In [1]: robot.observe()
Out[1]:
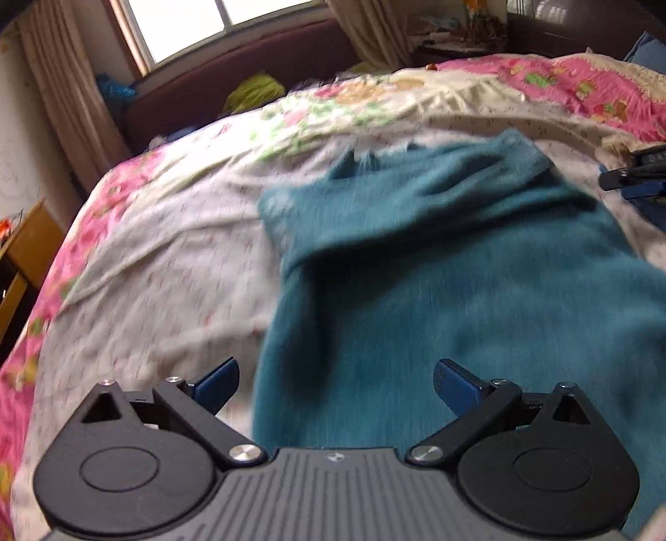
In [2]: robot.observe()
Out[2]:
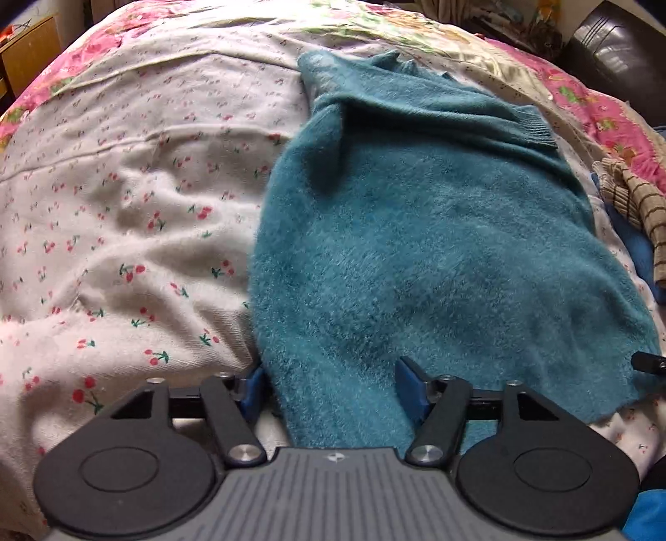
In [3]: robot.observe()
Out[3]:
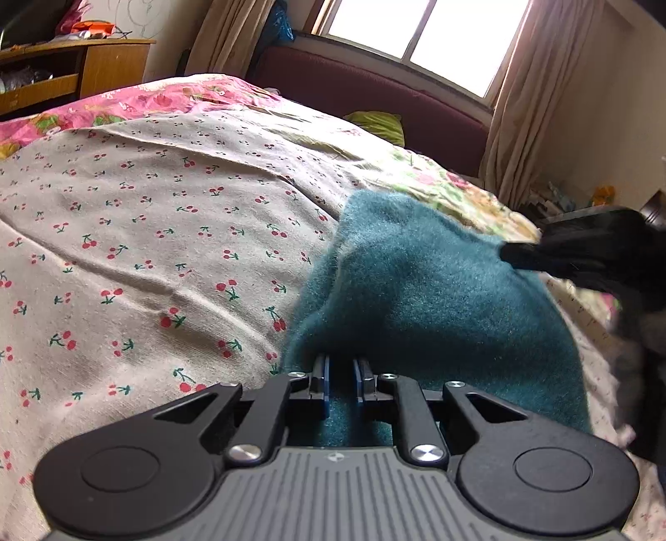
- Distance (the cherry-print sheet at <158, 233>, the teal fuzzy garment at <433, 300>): 197 millimetres
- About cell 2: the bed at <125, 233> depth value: 200 millimetres
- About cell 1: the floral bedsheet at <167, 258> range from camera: 391 millimetres
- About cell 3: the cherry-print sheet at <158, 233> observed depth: 204 millimetres
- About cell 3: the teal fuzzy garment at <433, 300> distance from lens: 167 millimetres
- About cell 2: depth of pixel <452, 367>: 180 millimetres
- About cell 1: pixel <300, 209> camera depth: 341 millimetres
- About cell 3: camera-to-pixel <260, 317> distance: 178 millimetres
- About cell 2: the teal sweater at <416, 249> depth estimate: 218 millimetres
